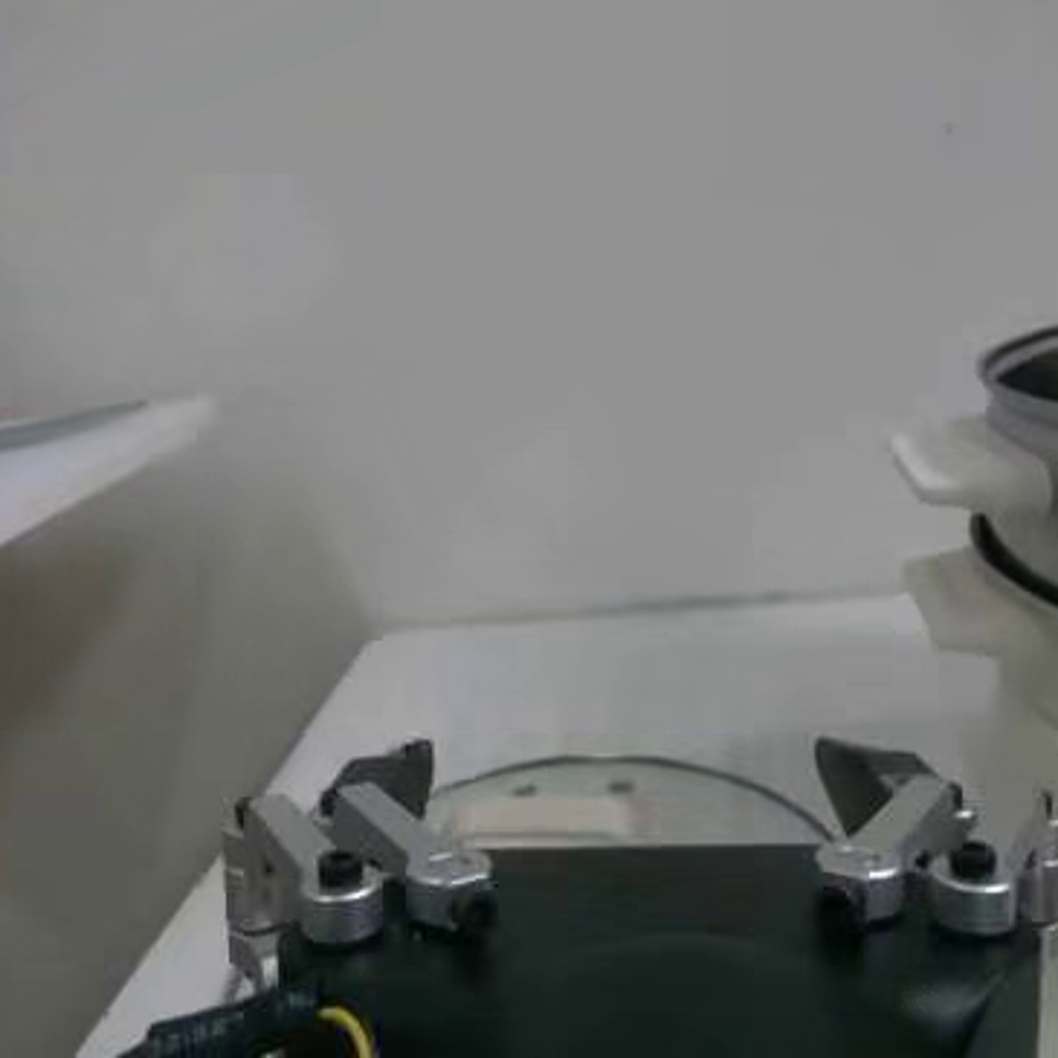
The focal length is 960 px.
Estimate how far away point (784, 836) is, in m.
0.462
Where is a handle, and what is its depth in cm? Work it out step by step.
Position in the image: (969, 471)
Edge pixels: (901, 470), (1043, 461)
Span in pixels = √((1043 - 901)² + (470 - 461)²) = 142 px
True span ≈ 5.1 cm
Depth = focal length · true span / span in pixels = 960 · 5.1 / 142 = 34.5 cm
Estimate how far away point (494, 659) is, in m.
0.709
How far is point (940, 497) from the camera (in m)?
0.353
